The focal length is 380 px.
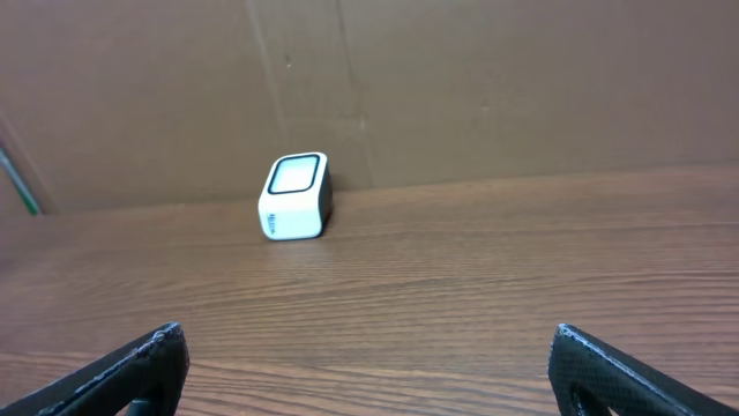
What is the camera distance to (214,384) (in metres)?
0.327

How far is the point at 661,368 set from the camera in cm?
26.8

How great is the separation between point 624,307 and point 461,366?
0.156 meters

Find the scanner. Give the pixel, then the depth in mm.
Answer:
[296, 195], 521 mm

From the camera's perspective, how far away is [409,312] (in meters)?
0.365

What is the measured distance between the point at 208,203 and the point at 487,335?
59.3 cm

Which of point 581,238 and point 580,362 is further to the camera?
point 581,238

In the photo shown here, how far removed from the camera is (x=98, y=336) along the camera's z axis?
0.415 metres

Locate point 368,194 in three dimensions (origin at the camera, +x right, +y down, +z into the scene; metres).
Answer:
(0.005, -0.019, 0.637)

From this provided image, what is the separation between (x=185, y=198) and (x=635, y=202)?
0.784 meters

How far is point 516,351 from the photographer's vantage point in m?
0.302

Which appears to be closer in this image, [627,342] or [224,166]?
[627,342]

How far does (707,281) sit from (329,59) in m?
0.531

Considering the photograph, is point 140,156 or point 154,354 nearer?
point 154,354

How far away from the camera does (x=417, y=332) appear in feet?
1.116

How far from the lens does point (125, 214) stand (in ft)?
2.505

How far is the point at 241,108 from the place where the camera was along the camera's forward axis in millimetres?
655

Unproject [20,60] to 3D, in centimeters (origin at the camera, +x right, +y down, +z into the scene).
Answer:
(-67.4, -28.3, 72.4)
